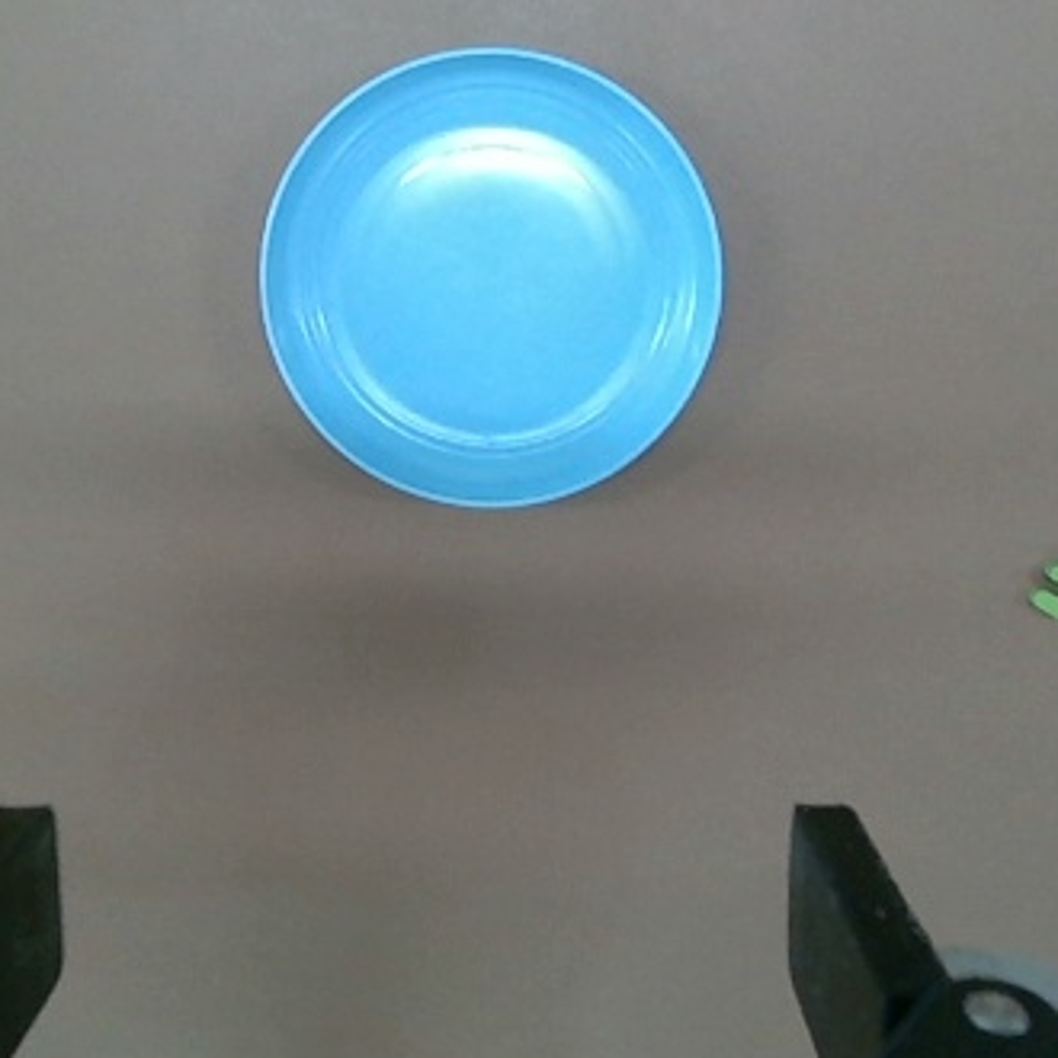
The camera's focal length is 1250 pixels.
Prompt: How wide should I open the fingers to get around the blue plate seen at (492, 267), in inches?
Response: 7.7

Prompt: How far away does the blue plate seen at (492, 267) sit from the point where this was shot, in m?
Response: 0.549

